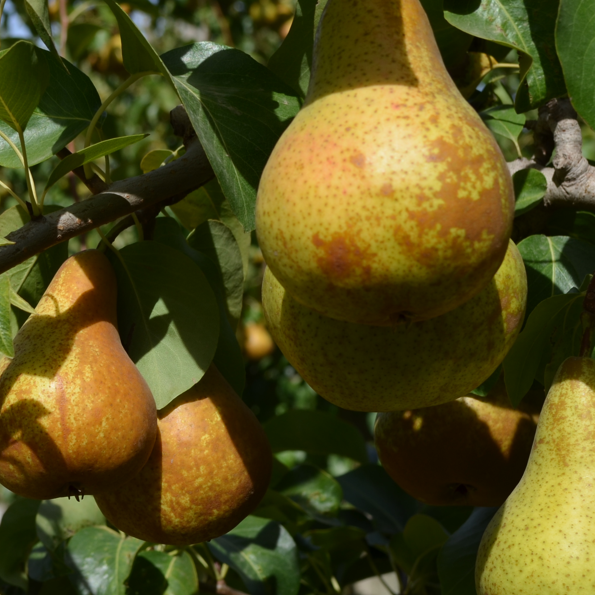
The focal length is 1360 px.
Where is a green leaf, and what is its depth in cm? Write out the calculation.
Location: (232, 114)
Endpoints: (208, 42), (254, 227)
Size in pixels = sqrt((254 - 208)^2 + (227 - 42)^2) = 191 px
True size ≈ 6.5 cm
Distance = focal length * true size / size in pixels = 1360 * 6.5 / 191 = 46.3 cm
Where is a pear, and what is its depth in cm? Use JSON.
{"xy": [579, 536], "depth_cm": 46.0}
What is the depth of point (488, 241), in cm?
40.0
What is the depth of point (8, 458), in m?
0.469
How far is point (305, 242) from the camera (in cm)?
40.3
